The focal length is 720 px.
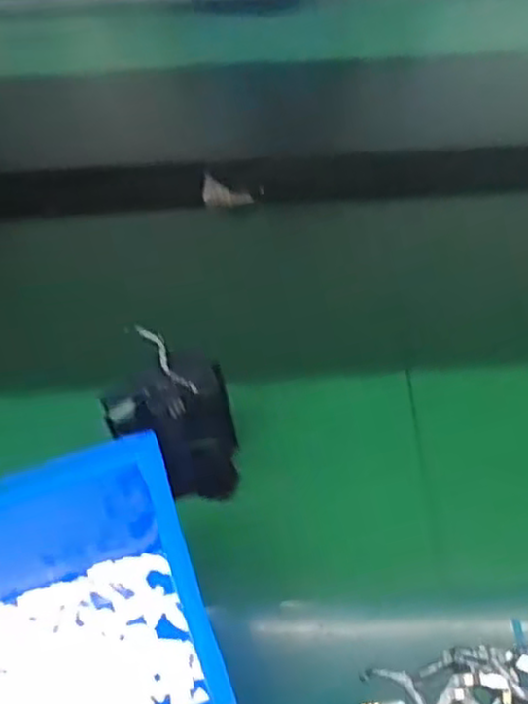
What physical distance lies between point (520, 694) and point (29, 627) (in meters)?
0.198

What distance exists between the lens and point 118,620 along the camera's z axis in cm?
28.6

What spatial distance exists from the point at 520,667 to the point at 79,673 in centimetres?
17.3

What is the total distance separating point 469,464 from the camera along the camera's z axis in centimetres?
38.5

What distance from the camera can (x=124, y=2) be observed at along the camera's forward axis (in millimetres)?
791

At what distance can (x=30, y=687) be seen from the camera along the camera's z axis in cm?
27.2

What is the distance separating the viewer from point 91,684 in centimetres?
27.0

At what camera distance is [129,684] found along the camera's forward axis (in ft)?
0.881

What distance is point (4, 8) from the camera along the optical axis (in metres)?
0.757

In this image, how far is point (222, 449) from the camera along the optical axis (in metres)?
0.359

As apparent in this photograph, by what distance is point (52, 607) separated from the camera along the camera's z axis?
29.5cm

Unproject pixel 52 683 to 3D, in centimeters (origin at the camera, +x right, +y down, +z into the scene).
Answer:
(-8.2, 12.9, 27.3)

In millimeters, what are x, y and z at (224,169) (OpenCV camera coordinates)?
(-24, -119, 511)

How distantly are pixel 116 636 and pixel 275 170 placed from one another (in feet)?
1.075

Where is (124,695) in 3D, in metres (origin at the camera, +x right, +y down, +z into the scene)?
(-0.054, 0.132, 0.266)
